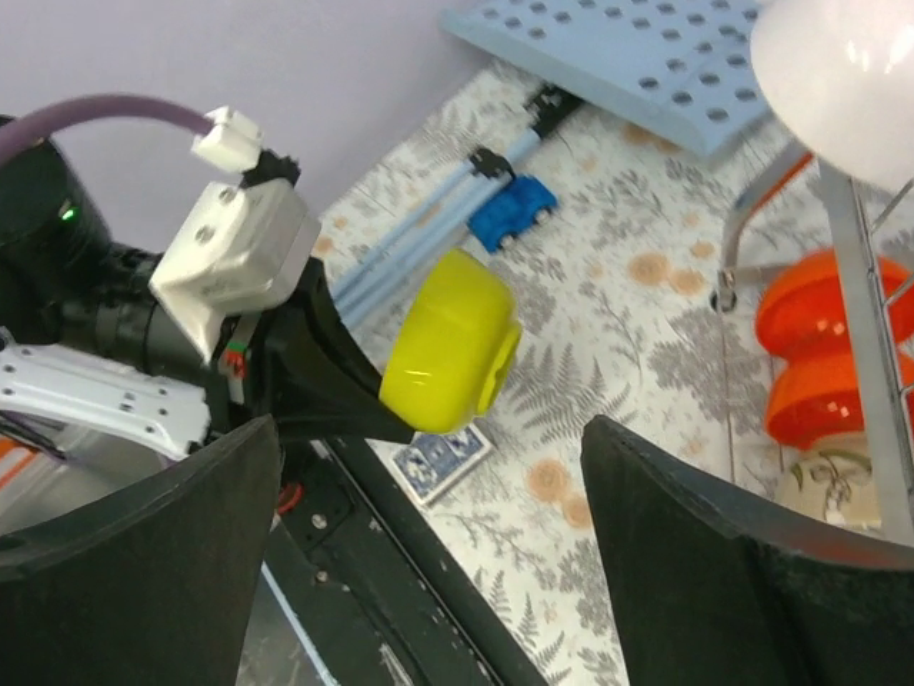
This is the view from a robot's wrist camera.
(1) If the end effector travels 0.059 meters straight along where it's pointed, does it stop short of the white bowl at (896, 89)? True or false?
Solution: true
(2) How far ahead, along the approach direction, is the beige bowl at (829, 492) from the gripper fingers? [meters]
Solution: 0.093 meters
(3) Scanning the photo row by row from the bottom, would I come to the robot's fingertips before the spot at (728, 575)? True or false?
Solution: false
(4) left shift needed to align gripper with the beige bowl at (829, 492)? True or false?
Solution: false
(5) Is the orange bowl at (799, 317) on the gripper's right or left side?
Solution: right
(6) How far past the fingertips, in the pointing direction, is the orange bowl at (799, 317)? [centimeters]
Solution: 22.7 centimeters
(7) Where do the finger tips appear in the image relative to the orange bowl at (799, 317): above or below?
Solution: below
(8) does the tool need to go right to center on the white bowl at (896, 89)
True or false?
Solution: true
